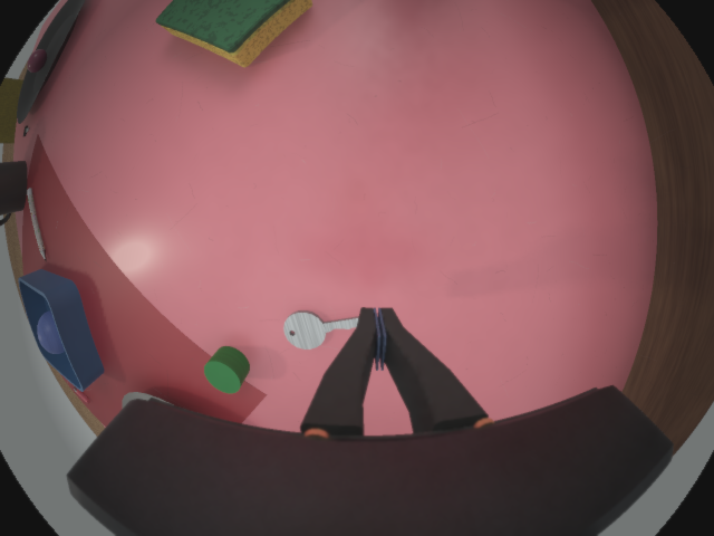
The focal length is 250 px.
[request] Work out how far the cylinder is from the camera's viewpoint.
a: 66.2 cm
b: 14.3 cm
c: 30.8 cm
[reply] b
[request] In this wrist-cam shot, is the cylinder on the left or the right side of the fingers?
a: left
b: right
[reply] a
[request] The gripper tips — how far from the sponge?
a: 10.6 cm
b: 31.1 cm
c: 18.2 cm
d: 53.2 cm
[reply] c
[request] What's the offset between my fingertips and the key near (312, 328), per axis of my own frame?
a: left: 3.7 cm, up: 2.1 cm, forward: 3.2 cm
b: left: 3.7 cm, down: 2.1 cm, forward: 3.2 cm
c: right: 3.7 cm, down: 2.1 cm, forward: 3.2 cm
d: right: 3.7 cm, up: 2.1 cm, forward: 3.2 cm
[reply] b
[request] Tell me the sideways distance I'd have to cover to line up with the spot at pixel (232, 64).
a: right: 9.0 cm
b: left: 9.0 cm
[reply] b
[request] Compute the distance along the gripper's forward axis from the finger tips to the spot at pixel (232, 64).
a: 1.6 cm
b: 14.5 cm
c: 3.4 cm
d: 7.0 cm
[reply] c
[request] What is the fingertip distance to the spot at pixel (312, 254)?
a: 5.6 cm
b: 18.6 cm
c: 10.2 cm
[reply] a
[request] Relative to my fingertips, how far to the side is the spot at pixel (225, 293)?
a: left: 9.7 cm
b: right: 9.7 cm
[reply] a
